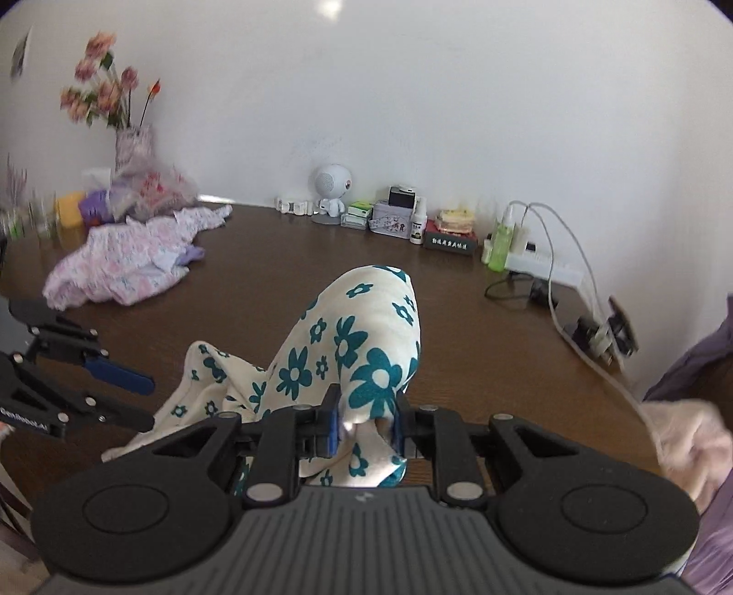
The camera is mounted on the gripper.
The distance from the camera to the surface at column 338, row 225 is seventy-five centimetres.
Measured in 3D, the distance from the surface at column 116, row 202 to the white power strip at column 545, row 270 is one hundred centimetres.
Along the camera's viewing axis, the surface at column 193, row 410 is twenty-five centimetres out.
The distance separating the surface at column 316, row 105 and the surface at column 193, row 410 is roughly seventy-two centimetres.
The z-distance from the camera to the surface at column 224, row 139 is seventy-nine centimetres.
